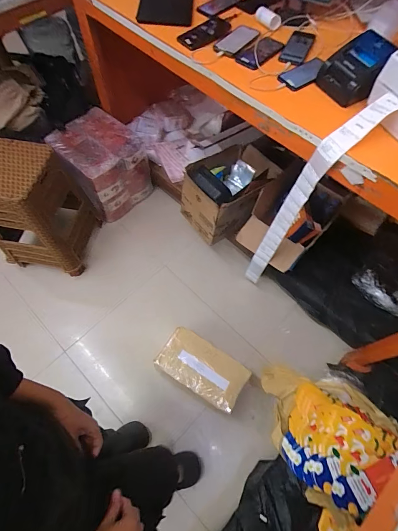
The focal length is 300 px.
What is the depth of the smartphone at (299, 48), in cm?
95.5
